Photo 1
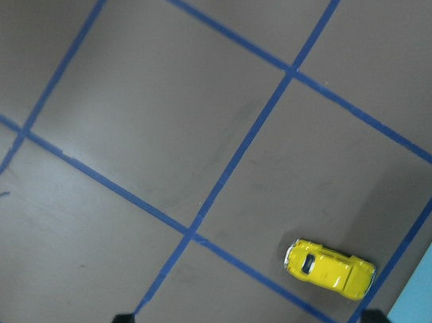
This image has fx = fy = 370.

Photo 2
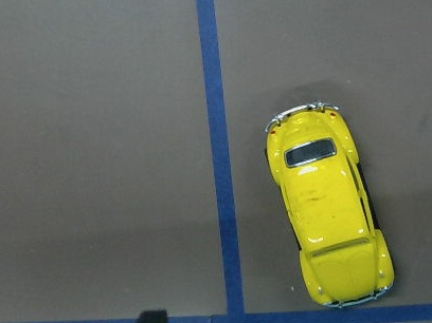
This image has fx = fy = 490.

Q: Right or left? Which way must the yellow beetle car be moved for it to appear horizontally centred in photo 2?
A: left
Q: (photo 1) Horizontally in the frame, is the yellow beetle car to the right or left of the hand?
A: right
